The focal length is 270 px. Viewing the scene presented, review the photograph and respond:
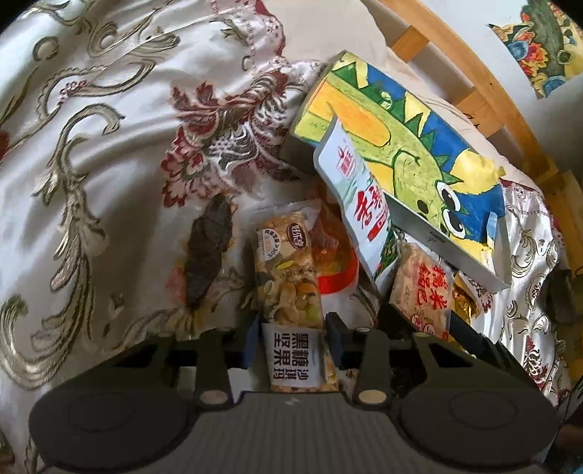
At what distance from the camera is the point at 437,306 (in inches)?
8.37

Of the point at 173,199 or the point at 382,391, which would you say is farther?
the point at 173,199

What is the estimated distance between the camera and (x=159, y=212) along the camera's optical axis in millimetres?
164

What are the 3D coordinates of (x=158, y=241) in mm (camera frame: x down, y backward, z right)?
(-8, -159, -87)

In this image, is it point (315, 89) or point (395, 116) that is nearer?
point (315, 89)

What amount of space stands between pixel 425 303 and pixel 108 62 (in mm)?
373

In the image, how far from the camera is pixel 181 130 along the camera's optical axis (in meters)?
0.16

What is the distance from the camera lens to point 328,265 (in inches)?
7.22

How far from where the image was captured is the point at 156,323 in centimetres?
13.9

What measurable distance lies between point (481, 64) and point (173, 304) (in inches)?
25.15

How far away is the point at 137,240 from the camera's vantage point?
0.14m

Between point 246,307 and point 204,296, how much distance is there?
2.7 cm

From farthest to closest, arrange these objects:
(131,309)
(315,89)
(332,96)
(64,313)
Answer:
(332,96), (315,89), (131,309), (64,313)

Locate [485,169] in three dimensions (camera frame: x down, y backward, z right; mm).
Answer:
(-155, -389, 354)

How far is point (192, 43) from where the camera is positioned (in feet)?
0.59

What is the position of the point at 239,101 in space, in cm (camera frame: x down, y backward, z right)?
(-13.2, -20.5, -4.7)

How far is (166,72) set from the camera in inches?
6.21

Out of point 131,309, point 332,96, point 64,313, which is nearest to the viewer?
point 64,313

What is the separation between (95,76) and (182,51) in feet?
0.29

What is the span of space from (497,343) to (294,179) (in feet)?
0.81

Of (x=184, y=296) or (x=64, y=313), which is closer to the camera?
(x=64, y=313)

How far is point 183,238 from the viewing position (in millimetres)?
170

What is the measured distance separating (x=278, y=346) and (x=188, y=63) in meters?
0.23
